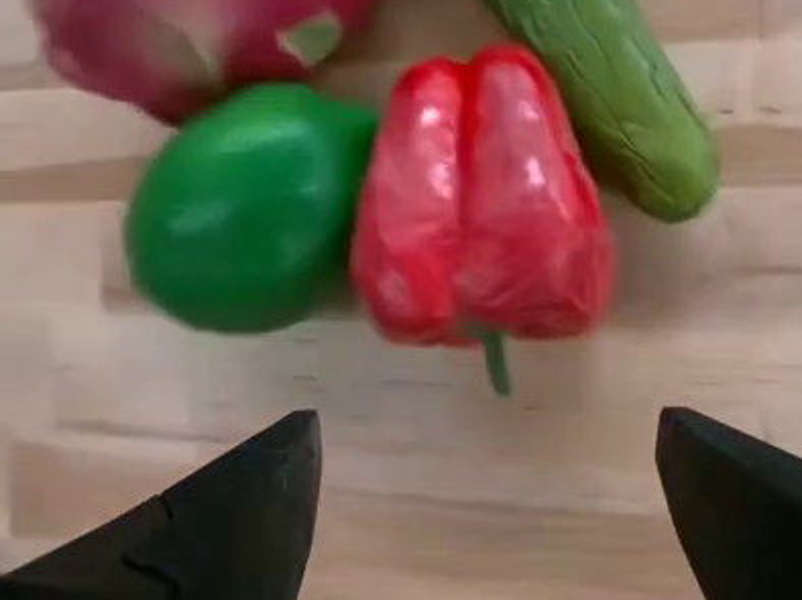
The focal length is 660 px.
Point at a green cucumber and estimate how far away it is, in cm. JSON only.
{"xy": [560, 3], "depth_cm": 18.3}
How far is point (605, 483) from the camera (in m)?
0.211
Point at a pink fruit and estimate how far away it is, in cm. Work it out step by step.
Location: (172, 27)
Endpoints: (45, 39), (340, 39)
Size in the image = 340 - 45 = 295 px
Physical size ≈ 8.1 cm
Distance from the camera = focal length × physical size / size in the image = 660 × 8.1 / 295 = 18.1 cm
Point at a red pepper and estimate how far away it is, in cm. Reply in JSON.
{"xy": [485, 243], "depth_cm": 15.5}
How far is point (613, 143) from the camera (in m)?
0.182
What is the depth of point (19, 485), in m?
0.265
